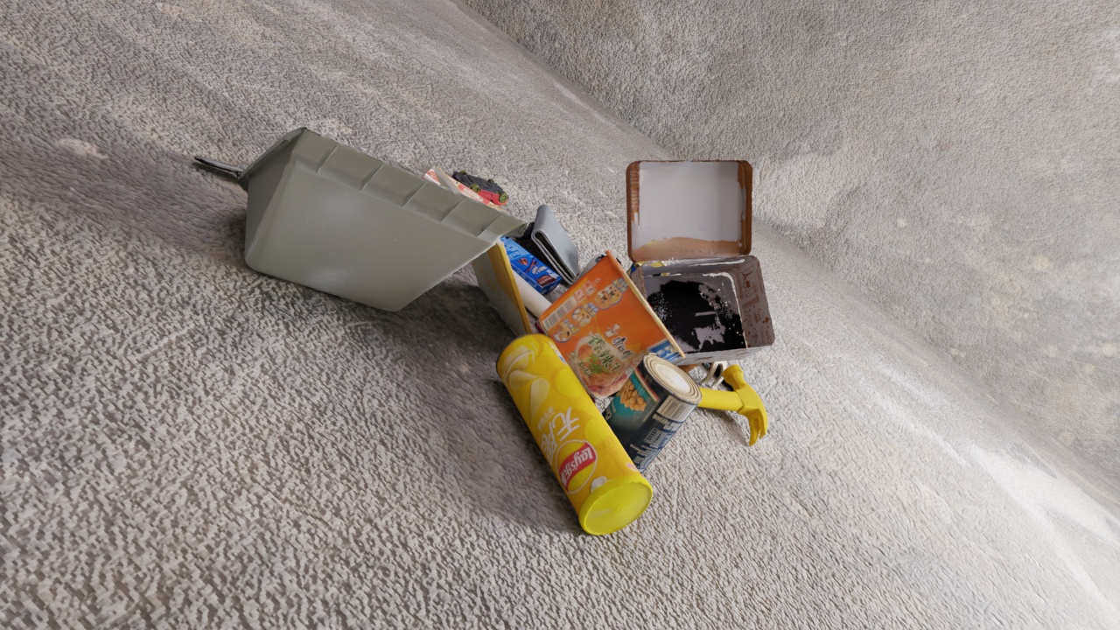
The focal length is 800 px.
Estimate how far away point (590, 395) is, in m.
0.954
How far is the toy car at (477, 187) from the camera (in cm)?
129.6
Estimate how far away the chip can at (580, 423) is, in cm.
77.9
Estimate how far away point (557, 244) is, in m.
1.221
